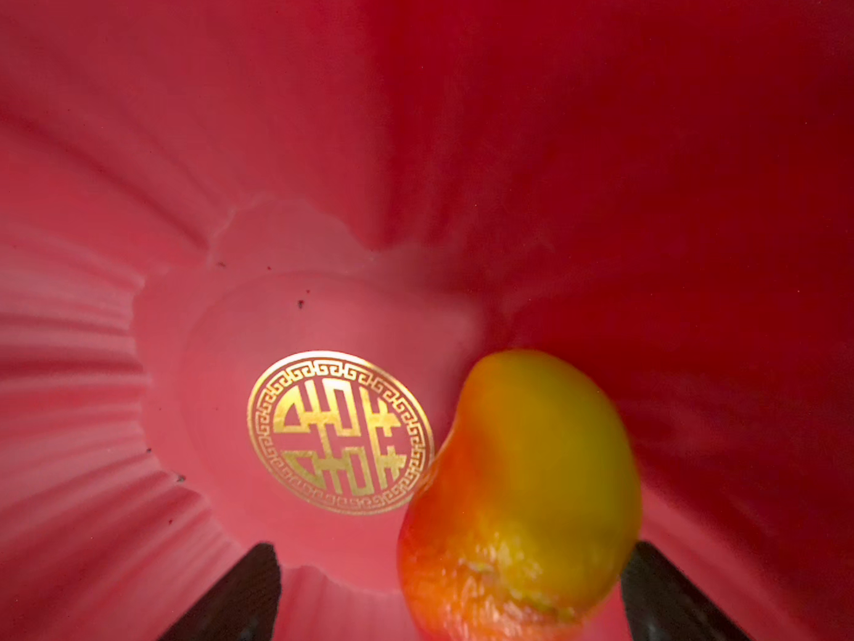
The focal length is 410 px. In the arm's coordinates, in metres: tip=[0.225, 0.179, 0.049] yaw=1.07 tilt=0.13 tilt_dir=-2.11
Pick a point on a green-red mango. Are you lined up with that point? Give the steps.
Green-red mango: pixel (517, 482)
Spot straight below the gripper: (455, 559)
Error right in the picture ≈ 0.012 m
Error up in the picture ≈ 0.026 m
Picture right, in the arm's axes = (cos(yaw), sin(yaw)) = (cos(1.07), sin(1.07)) = (0.480, 0.877)
Picture up, in the arm's axes = (-sin(yaw), cos(yaw)) = (-0.877, 0.480)
Move = error right × picture right + error up × picture up = 0.012 × (0.480, 0.877) + 0.026 × (-0.877, 0.480) = (-0.017, 0.023) m
Target = tip + move = (0.225, 0.179) + (-0.017, 0.023) = (0.208, 0.202) m
Length of the move = √((-0.017)² + 0.023²) = 0.029 m
Lined up (within 0.02 m)? 0.029 ≥ 0.02, so no
